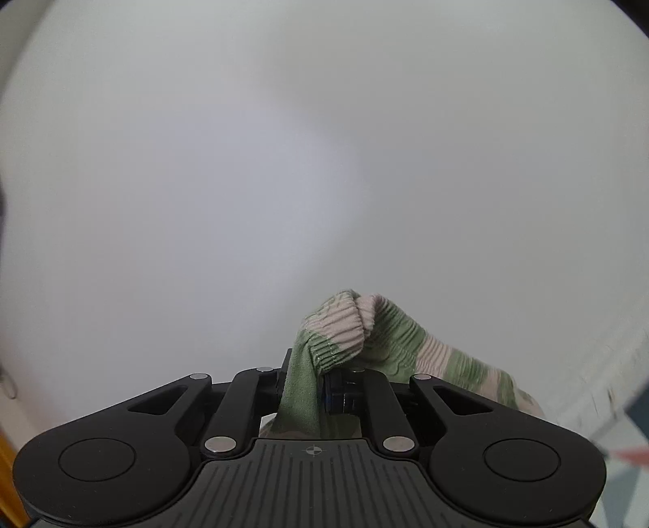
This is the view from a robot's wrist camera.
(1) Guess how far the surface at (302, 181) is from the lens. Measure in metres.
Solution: About 0.264 meters.
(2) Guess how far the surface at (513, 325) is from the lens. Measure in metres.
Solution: About 0.274 meters.
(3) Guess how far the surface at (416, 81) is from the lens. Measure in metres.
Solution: About 0.217 meters.
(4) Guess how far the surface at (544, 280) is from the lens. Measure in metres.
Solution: About 0.252 meters.
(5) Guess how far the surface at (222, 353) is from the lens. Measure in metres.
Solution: About 0.340 meters.
